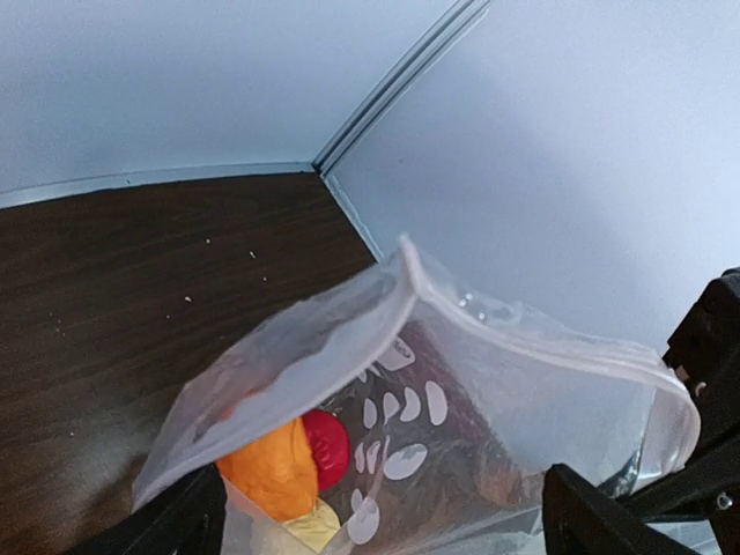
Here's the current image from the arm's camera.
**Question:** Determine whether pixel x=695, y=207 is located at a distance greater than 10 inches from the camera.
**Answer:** Yes.

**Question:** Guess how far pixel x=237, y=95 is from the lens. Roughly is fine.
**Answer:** 16 inches from the camera.

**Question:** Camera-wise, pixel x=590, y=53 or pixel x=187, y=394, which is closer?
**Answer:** Should be pixel x=187, y=394.

